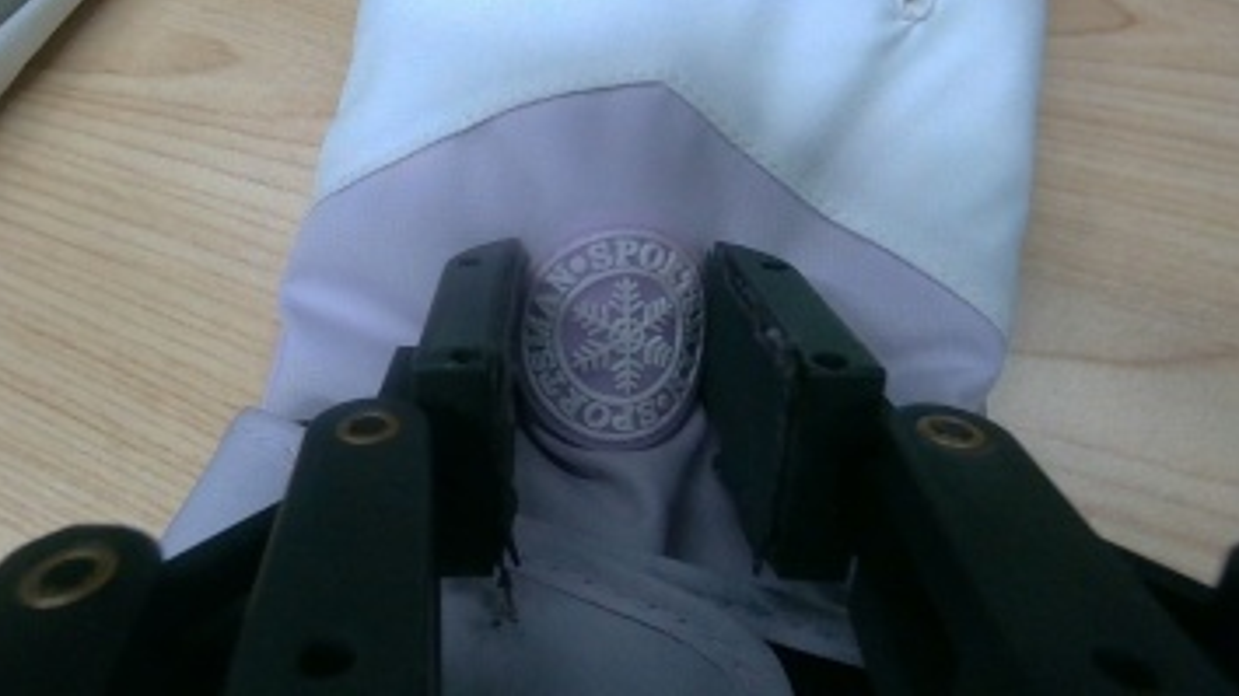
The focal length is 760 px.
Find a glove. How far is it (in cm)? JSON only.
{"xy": [694, 50], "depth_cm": 11.5}
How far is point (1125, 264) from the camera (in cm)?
12.1
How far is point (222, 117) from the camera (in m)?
0.152
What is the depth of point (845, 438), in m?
0.071
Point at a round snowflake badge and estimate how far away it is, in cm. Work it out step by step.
Pixel: (614, 316)
Edge pixels: (612, 236), (612, 445)
Size in the image = 445 - 236 = 209 px
Real size ~ 2.5 cm
Depth = focal length * real size / size in the image = 760 * 2.5 / 209 = 9.1 cm
